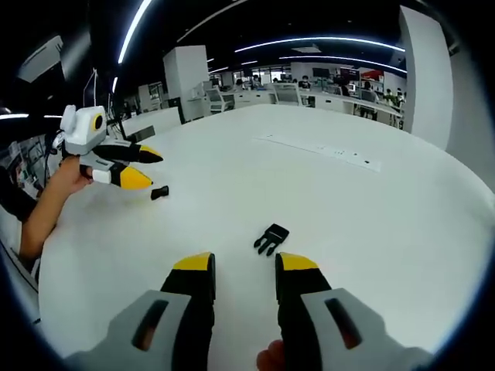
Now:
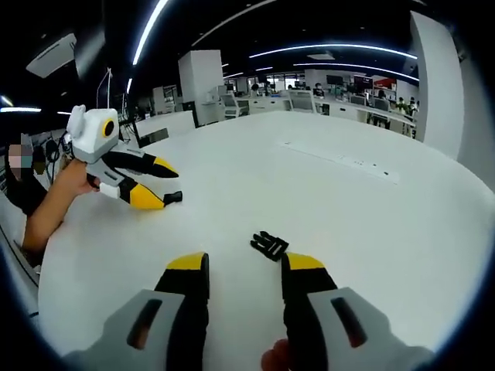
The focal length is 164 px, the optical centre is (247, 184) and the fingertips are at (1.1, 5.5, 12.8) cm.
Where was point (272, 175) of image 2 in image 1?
[256, 168]
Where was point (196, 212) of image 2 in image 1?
[185, 207]
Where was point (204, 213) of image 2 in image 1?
[192, 207]
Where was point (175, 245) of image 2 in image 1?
[167, 239]
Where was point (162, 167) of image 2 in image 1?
[148, 152]
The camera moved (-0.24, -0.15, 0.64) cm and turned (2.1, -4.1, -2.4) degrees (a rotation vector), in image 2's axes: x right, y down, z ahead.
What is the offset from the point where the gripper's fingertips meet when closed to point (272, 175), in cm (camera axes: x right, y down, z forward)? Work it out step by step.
In image 1: (256, 168)
Lens distortion: small
With the camera's turn undone = (256, 168) rotated by (-2.1, 4.1, 2.4) degrees = (268, 175)
Shift in x = 268 - 272 = -4 px, too small to triangulate
Depth by eye: about 25.0 cm
Right of the camera = (x - centre x) * depth / focal length = (272 - 247) * 25.0 / 164 = 3.8 cm
Down from the camera = (y - centre y) * depth / focal length = (175 - 184) * 25.0 / 164 = -1.4 cm
Offset = (right, down, depth) - fingertips = (3.8, -1.4, 25.0) - (1.1, 5.5, 12.8) = (2.7, -6.9, 12.2) cm
If I closed now, would that point be between the fingertips? no
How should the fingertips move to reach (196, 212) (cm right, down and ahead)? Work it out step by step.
In image 1: (185, 207)
Lens distortion: small
With the camera's turn undone = (185, 207) rotated by (-2.1, 4.1, 2.4) degrees = (197, 210)
Shift in y = 210 - 212 = -2 px, too small to triangulate
Depth by eye: about 19.2 cm
Right of the camera: about -6.2 cm
Down from the camera: about 3.5 cm
Offset = (right, down, depth) - fingertips = (-6.2, 3.5, 19.2) - (1.1, 5.5, 12.8) = (-7.3, -2.0, 6.4) cm
If I closed now, would that point be between the fingertips? no
